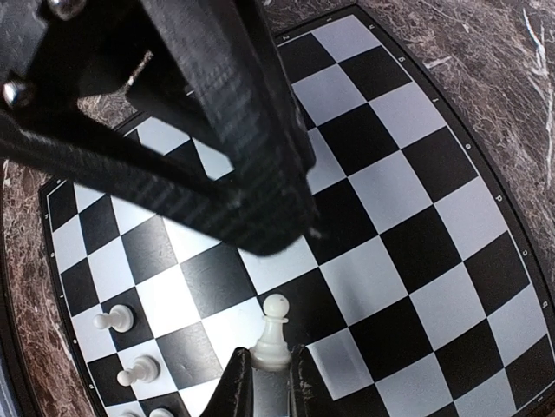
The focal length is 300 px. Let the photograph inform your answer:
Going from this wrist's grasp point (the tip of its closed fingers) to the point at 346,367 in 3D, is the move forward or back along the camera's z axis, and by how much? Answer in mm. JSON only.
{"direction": "forward", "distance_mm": 28}

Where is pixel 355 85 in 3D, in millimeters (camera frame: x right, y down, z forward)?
(47, -68, 150)

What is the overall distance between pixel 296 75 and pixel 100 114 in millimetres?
164

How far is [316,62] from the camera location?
0.520ft

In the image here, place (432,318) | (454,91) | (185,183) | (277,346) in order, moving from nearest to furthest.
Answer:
(185,183), (277,346), (432,318), (454,91)

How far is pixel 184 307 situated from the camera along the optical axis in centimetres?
14.4

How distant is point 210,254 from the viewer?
14.7 centimetres

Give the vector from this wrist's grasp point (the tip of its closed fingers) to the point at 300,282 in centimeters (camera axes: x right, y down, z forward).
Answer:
(1.4, -1.8, 4.1)

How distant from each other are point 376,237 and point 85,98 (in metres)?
0.261

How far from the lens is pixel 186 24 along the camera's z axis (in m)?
0.038

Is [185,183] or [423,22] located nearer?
[185,183]

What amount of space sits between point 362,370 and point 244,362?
0.072 metres

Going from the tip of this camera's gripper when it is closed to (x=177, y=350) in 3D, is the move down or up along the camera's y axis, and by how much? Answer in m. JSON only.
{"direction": "down", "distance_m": 0.022}

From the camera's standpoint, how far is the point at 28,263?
199mm

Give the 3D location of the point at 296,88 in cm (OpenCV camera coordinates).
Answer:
(1.5, -6.7, 15.6)

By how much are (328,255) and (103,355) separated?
0.147 metres

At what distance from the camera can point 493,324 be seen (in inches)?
4.29

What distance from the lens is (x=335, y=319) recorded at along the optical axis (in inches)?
5.02

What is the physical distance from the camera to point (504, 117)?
143 millimetres

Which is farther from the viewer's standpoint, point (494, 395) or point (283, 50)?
point (283, 50)

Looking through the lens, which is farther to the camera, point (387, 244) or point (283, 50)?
point (283, 50)

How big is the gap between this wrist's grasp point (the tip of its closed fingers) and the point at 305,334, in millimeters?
39

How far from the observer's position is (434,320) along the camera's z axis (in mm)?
117

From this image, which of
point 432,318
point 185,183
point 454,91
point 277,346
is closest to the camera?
point 185,183

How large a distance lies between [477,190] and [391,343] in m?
0.086

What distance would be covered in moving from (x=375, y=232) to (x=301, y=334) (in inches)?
2.30

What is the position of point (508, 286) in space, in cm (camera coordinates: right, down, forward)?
(11.8, 3.8, 11.1)
